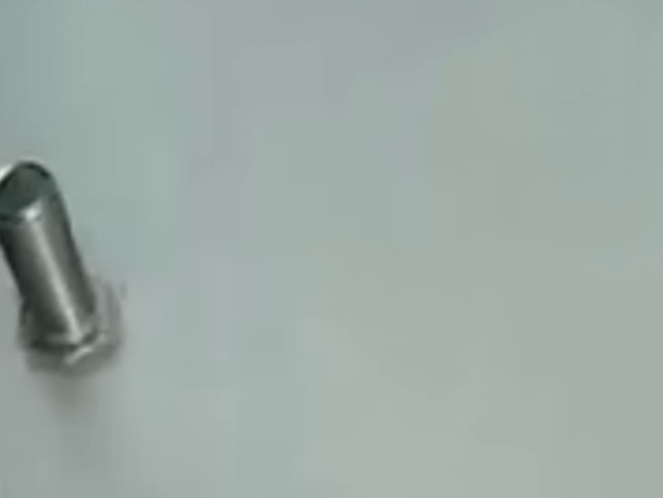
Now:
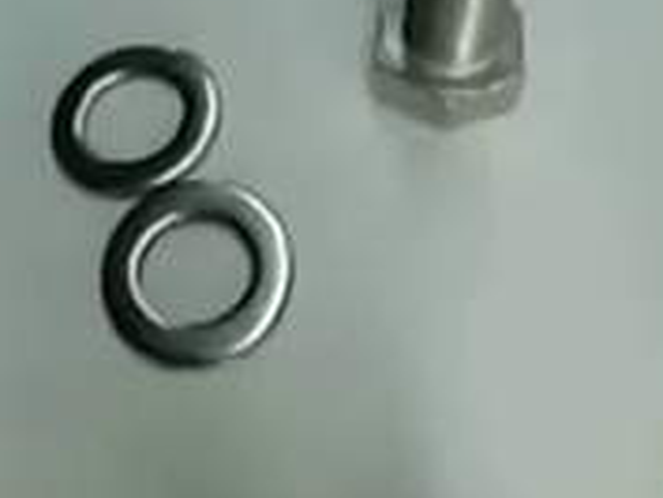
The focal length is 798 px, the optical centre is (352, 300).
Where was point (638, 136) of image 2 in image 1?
[215, 352]
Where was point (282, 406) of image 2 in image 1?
out of view
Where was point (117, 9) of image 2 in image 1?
out of view
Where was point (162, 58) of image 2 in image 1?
out of view
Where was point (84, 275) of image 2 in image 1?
out of view
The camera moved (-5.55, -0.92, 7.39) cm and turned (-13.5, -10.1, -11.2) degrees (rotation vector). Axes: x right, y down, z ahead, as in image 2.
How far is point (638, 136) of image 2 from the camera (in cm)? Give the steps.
Match in image 1: (215, 352)
Lens distortion: too large to triangulate
Depth ~ 15.6 cm
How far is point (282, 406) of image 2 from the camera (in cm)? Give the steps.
Match in image 1: out of view, so can't triangulate
Depth ~ 13.7 cm
